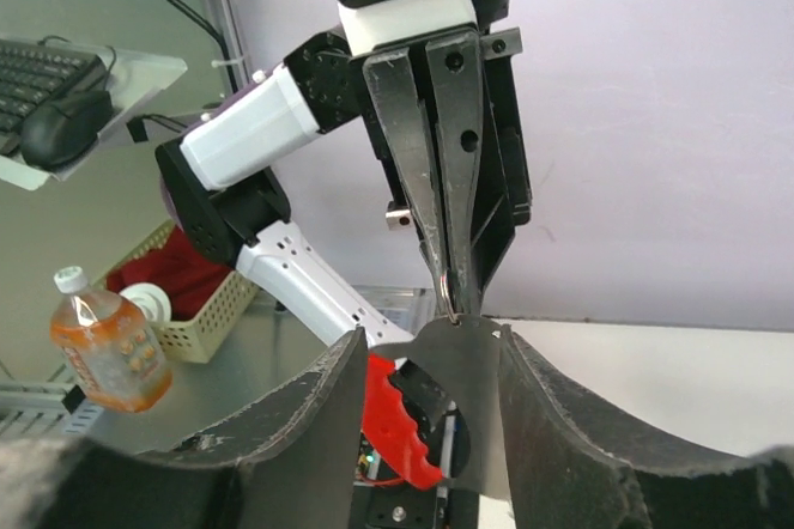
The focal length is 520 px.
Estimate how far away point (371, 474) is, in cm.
58.0
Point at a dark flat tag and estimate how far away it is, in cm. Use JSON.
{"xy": [470, 395], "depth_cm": 21.6}
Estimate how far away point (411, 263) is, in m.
0.83
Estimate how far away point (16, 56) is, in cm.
59.4
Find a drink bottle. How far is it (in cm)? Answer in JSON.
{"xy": [104, 341], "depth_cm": 58.9}
